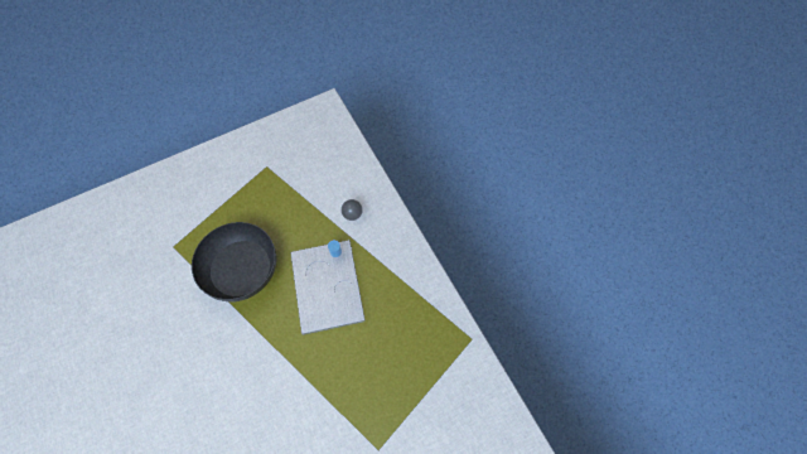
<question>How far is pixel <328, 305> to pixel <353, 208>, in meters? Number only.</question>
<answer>0.192</answer>
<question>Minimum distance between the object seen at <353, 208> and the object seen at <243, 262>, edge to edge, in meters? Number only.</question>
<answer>0.143</answer>
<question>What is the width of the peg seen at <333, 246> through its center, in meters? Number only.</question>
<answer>0.023</answer>
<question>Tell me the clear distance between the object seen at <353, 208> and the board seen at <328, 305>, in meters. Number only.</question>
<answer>0.040</answer>
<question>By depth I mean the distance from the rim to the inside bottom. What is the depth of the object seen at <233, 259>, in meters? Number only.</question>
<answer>0.042</answer>
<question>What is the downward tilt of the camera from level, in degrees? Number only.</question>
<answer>64</answer>
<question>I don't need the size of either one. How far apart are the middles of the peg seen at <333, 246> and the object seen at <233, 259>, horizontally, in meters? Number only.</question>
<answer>0.184</answer>
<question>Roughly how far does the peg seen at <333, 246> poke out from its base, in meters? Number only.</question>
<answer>0.028</answer>
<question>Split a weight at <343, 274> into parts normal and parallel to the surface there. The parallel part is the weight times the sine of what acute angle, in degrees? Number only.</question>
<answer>1</answer>
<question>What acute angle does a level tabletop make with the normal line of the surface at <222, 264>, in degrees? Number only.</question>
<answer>90</answer>
